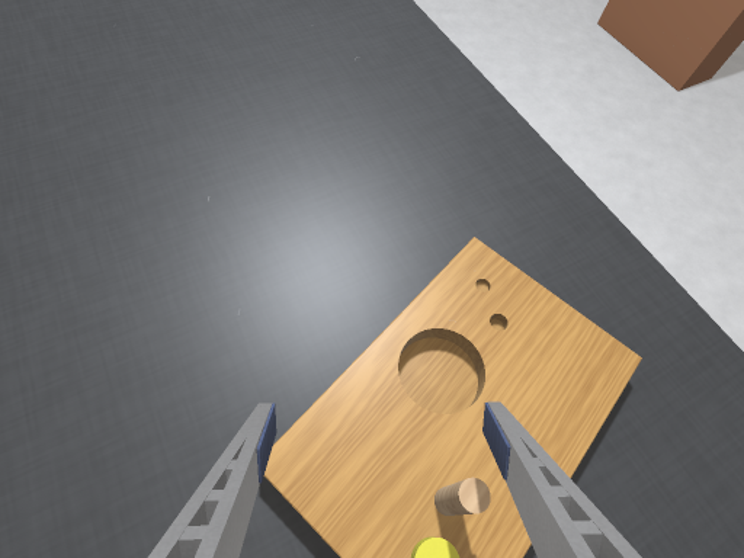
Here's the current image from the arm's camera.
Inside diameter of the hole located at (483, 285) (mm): 8 mm
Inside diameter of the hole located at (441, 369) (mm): 40 mm
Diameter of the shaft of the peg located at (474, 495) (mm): 10 mm
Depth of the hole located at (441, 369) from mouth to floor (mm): 12 mm
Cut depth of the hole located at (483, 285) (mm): 3 mm
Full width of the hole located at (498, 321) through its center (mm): 9 mm
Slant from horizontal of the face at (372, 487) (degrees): 0°
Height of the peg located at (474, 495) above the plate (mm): 40 mm
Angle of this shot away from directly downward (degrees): 29°
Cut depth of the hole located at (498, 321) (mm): 6 mm
